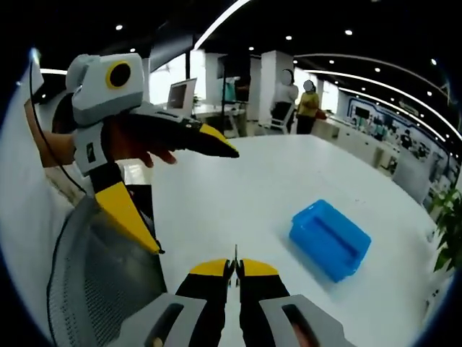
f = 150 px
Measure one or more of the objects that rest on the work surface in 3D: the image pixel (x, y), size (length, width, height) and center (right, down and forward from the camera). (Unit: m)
- blue plastic tray: [334, 242]; [0.190, 0.151, 0.049]; [0.222, 0.133, 0.246] m

